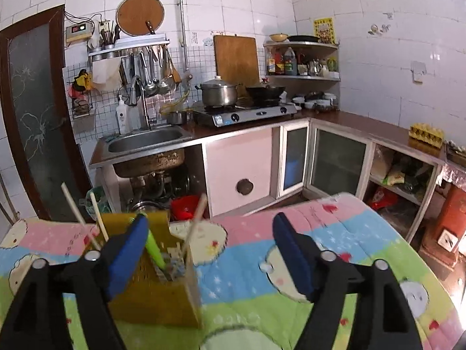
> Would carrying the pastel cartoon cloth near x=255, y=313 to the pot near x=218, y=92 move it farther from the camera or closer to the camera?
farther
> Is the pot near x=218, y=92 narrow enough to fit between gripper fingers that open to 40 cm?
Yes.
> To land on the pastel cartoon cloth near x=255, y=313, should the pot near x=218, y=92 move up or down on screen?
down
